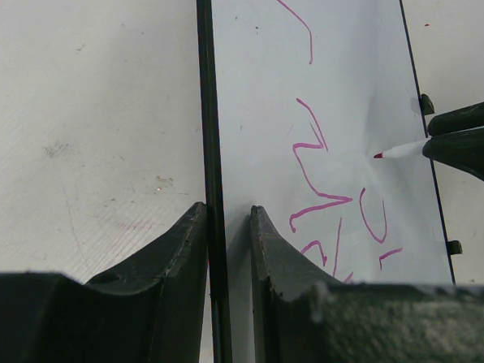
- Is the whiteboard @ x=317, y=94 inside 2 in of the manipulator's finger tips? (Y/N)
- N
